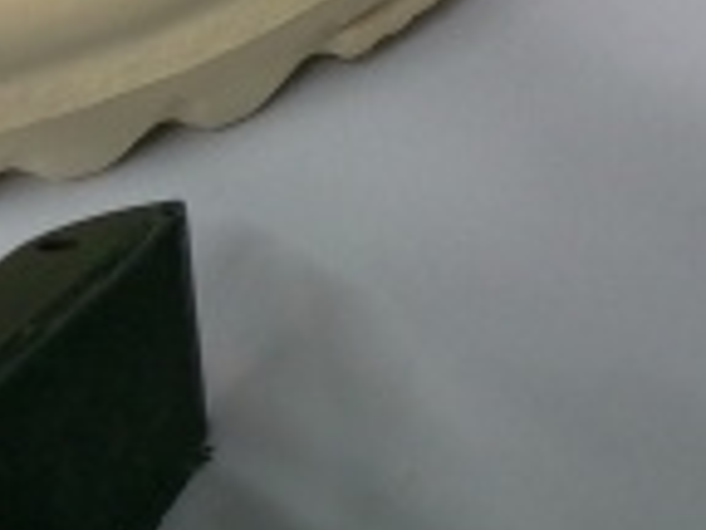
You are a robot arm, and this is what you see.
Q1. depth from camera for the spot at pixel (x=203, y=296)
A1. 5.0 inches.

Q2. depth from camera for the spot at pixel (x=693, y=144)
A2. 4.7 inches.

Q3. depth from camera for the spot at pixel (x=247, y=154)
A3. 5.2 inches.

Q4. depth from camera for the spot at pixel (x=664, y=291)
A4. 4.5 inches.

Q5. depth from camera for the spot at pixel (x=203, y=272)
A5. 5.1 inches.

Q6. depth from camera for the spot at pixel (x=110, y=390)
A6. 3.2 inches.

